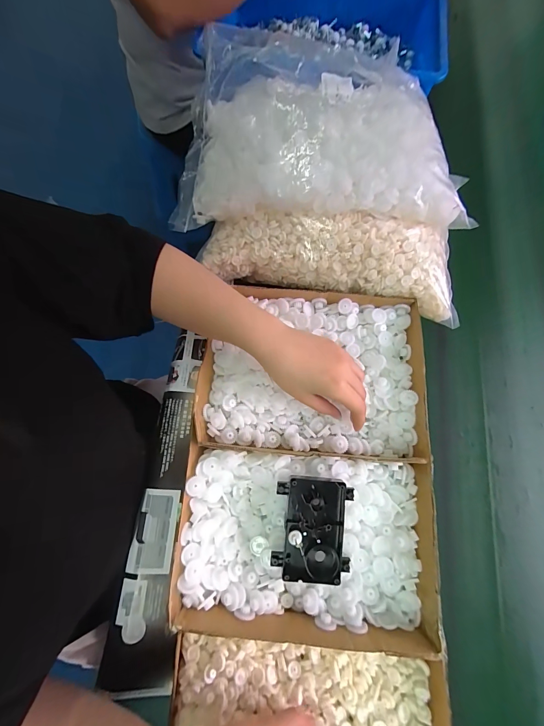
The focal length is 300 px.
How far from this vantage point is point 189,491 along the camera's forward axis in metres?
0.32

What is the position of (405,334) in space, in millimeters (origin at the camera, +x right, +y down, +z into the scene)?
(175, -38, 391)

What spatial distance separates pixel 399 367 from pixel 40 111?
142.5cm

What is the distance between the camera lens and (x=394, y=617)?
1.018 ft

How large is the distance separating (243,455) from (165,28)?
66.4cm

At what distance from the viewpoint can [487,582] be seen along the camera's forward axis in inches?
13.65

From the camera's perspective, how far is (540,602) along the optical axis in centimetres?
34.1

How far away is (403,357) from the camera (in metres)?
0.40

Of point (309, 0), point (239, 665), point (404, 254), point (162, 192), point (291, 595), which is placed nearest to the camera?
point (239, 665)

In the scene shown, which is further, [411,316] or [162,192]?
[162,192]

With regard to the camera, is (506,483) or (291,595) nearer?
(291,595)

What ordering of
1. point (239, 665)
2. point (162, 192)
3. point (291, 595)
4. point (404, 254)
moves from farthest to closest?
point (162, 192), point (404, 254), point (291, 595), point (239, 665)

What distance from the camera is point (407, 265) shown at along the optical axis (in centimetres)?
37.1

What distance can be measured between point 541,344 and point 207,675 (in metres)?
0.58

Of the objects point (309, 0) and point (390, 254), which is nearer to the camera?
point (390, 254)

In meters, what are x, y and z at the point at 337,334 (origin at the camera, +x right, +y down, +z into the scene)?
(0.089, -0.039, 0.404)

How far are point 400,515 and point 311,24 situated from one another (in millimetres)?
752

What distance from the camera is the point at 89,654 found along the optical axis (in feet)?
1.30

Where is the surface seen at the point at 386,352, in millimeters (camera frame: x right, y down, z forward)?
(149, -13, 392)

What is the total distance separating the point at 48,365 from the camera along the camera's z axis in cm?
42.3

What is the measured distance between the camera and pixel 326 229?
358 millimetres

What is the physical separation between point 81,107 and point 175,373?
1.05 meters

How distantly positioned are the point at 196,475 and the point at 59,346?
0.900ft
